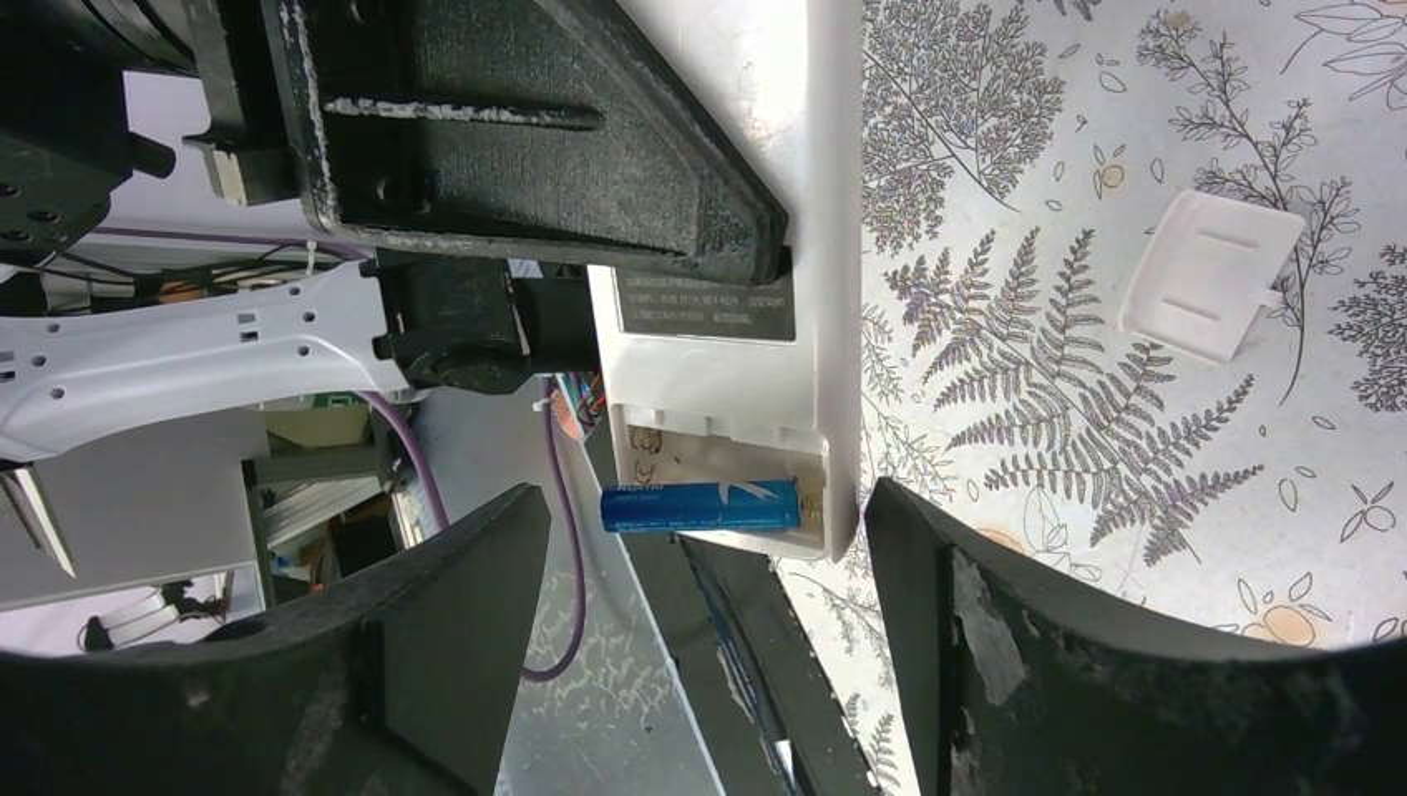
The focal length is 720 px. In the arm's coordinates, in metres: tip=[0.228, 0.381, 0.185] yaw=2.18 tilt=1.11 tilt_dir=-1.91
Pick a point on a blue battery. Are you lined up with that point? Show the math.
Blue battery: pixel (754, 504)
Going straight down, the gripper lands at: (706, 494)
Offset right in the image ≈ 0.009 m
Offset up in the image ≈ 0.000 m
Image right, in the arm's axes = (cos(yaw), sin(yaw)) = (cos(2.18), sin(2.18)) = (-0.572, 0.820)
Image up, in the arm's axes = (-sin(yaw), cos(yaw)) = (-0.820, -0.572)
Move = offset right * image right + offset up * image up = 0.009 * (-0.572, 0.820) + 0.000 * (-0.820, -0.572) = (-0.005, 0.007) m
New position = tip + move = (0.228, 0.381) + (-0.005, 0.007) = (0.223, 0.388) m
Distance to move = sqrt((-0.005)^2 + 0.007^2) = 0.009 m
Lined up (within 0.02 m)? 0.009 < 0.02, so yes
